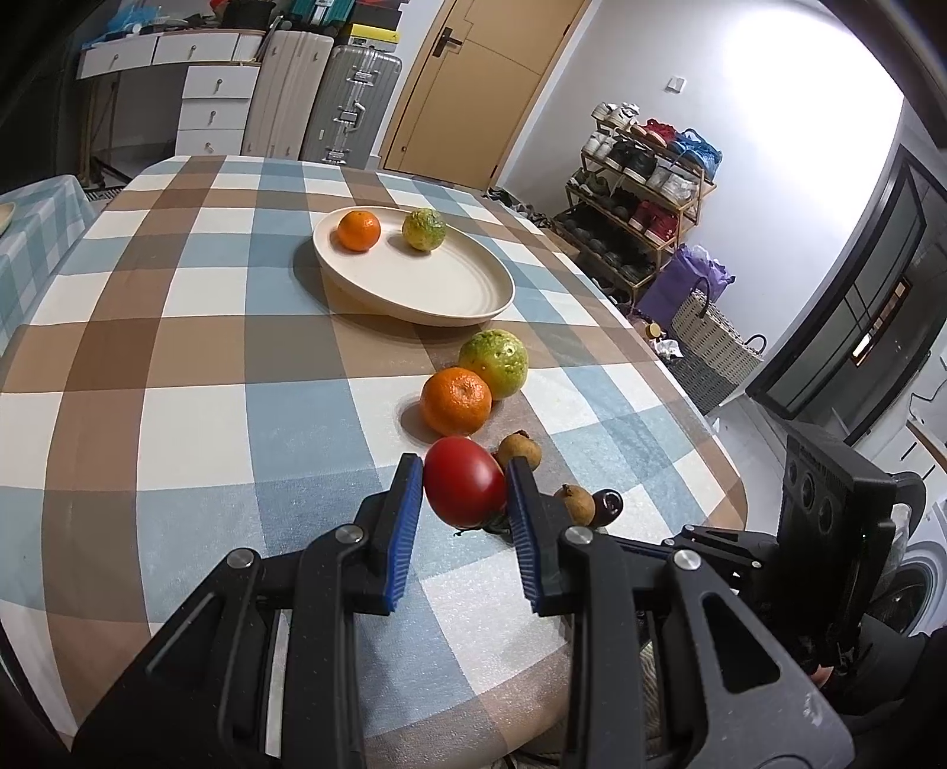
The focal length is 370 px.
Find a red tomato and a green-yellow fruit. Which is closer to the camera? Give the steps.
Red tomato: at (465, 484), depth: about 11.6 cm
Green-yellow fruit: at (491, 354), depth: about 22.9 cm
Depths: 11.6 < 22.9
Closer to the camera: red tomato
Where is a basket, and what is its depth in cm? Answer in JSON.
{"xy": [718, 359], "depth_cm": 96.3}
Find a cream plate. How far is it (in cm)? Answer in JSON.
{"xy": [458, 284], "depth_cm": 35.8}
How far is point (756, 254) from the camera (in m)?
1.192
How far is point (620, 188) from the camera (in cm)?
154.8
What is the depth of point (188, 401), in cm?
16.0
